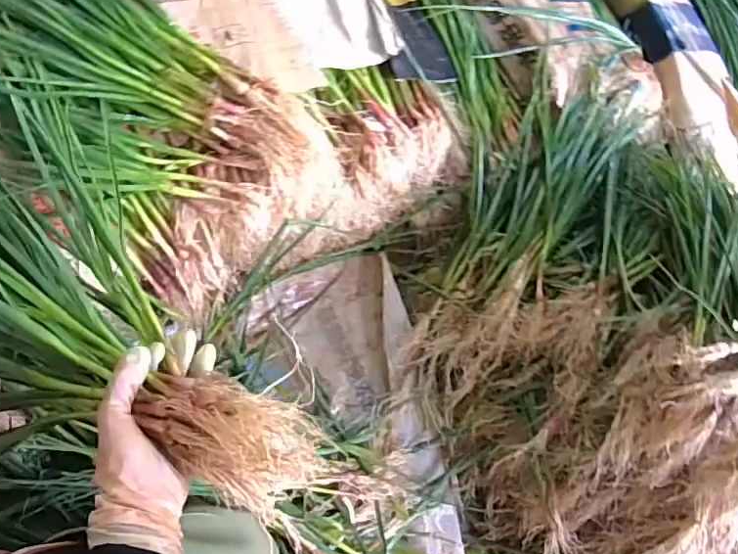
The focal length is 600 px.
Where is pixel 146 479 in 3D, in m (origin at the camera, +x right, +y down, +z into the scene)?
(-0.153, 0.139, 0.378)

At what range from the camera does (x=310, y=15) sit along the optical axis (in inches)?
31.07

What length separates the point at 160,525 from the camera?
362 mm

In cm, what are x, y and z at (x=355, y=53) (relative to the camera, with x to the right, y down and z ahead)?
(-1.5, -31.0, 79.5)

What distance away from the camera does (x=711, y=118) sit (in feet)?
3.301

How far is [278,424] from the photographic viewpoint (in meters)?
0.392

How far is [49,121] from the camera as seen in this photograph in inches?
21.35

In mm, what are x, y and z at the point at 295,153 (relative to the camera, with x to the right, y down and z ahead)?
(-77, -131, 625)

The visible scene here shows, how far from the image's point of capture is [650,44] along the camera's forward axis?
1010 millimetres

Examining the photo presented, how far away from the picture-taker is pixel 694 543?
0.569 meters

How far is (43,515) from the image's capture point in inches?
20.96

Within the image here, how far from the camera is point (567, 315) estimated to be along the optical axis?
0.736m
